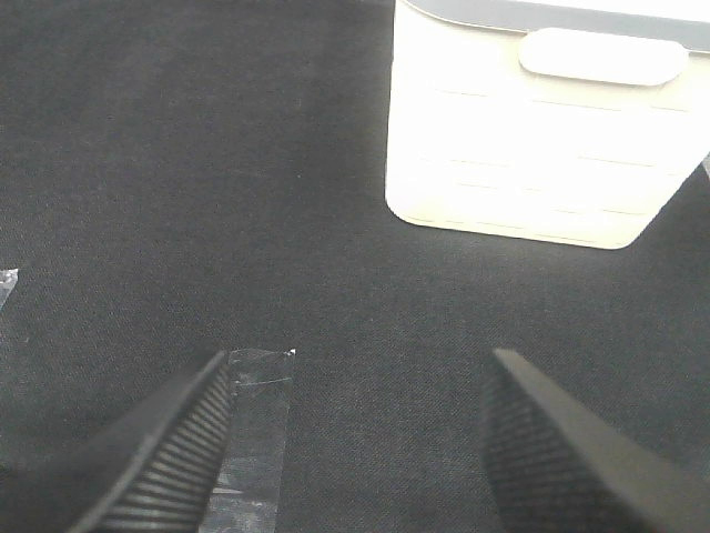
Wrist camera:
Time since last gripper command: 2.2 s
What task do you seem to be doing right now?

The task isn't clear, as the gripper is open and holding nothing while facing a dark surface with a pale container on it.

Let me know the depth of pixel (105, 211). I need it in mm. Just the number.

469

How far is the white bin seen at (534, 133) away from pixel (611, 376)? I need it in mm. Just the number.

180

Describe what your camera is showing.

Two dark ridged gripper fingers are spread over a black fabric-like surface with strips of clear tape, and a cream-white container sits at the upper right.

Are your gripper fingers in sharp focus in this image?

No, they're blurry.

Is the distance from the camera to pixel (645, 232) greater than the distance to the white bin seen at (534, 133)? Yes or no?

yes

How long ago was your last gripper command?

2.2 s

